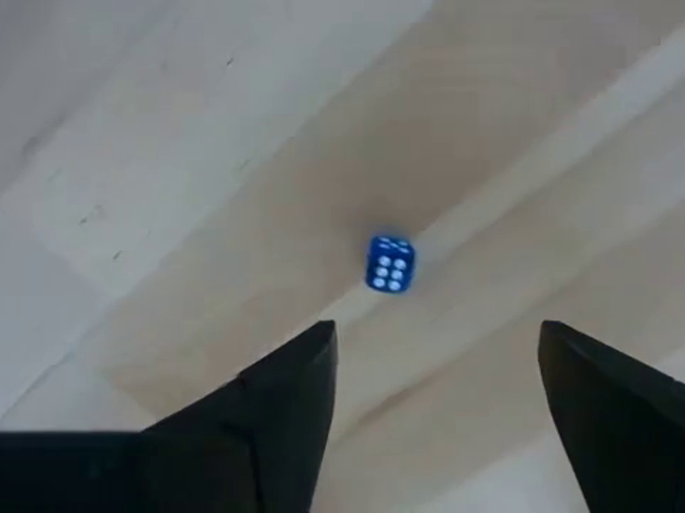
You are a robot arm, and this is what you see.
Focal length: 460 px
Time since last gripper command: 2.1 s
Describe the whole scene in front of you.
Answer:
A small blue die with white pips sits on a pale wooden surface, with six pips showing on the face toward my camera. The two dark jaws of my gripper reach in from the bottom of the view, open and with nothing between them. A few small dark marks are visible on the wood at the upper left.
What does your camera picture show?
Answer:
It shows a blue die with white pips on a light wooden surface, with my open black gripper jaws at the lower edge.
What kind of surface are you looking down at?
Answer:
Light-coloured wood
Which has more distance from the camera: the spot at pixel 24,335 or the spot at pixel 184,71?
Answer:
spot at pixel 24,335
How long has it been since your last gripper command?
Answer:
It has been 2.1 s since my last gripper command.
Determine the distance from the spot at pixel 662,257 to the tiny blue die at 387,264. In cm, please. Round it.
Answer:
9
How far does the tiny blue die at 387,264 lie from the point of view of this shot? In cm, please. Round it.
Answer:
14
